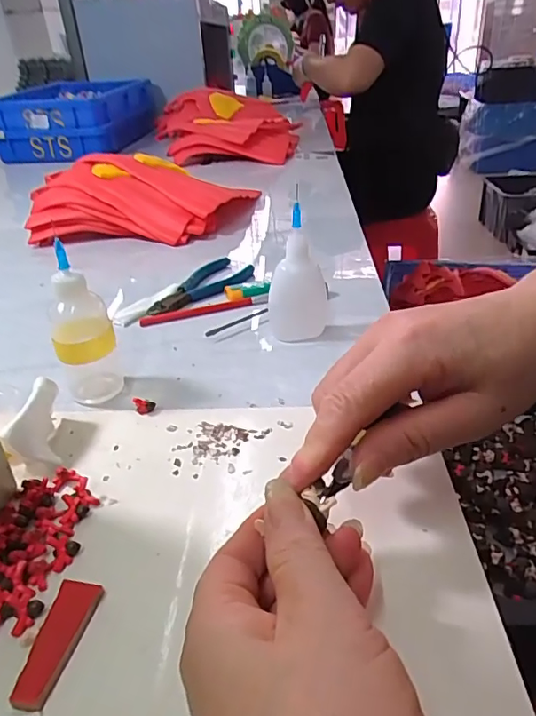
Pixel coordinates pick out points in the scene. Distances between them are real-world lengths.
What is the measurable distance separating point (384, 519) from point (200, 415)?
134 mm

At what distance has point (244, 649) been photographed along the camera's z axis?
0.474 ft

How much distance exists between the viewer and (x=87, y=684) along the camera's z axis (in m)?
0.196

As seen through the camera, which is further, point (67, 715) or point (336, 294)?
point (336, 294)

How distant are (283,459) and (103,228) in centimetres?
43.4

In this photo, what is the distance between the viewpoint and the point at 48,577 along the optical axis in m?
0.239

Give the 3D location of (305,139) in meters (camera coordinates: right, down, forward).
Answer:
(0.079, -0.456, 1.094)

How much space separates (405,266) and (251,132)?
679mm

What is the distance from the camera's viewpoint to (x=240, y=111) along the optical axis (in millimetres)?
1058

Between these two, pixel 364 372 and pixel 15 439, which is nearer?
pixel 364 372

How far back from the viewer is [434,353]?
213 millimetres

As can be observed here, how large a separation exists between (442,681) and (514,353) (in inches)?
5.06

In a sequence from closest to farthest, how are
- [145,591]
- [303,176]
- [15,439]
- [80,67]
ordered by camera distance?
1. [145,591]
2. [15,439]
3. [303,176]
4. [80,67]

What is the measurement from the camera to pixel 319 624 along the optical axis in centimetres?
14.3

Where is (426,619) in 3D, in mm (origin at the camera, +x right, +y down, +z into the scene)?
(65, 106, 214)

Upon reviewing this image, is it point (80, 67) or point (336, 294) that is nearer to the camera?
point (336, 294)

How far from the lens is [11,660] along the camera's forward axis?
0.685ft

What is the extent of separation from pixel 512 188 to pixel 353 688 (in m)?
2.878

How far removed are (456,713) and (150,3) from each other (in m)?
1.307

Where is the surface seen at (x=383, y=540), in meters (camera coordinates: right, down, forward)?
(0.055, 0.086, 0.248)

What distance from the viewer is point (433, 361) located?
212 millimetres

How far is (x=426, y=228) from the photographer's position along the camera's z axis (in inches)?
61.45

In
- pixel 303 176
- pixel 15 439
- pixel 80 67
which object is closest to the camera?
pixel 15 439
